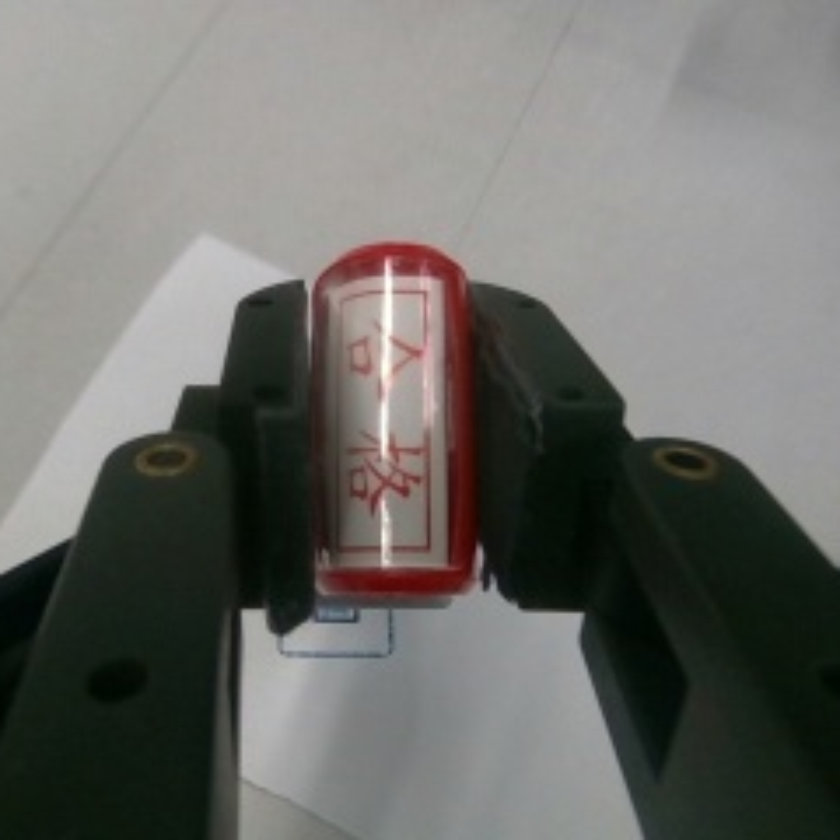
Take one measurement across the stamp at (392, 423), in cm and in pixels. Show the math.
True size ≈ 5.0 cm
Edge pixels: (389, 243), (397, 607)
Size in pixels = √((397 − 389)² + (607 − 243)²) = 364 px
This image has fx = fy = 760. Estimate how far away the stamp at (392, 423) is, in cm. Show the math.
Depth = focal length × true size / size in pixels = 760 × 5.0 / 364 = 10.4 cm
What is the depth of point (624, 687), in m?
0.077
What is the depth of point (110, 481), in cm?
7.6
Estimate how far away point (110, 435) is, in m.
0.173
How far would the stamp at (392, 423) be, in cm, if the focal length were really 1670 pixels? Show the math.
Depth = focal length × true size / size in pixels = 1670 × 5.0 / 364 = 22.9 cm
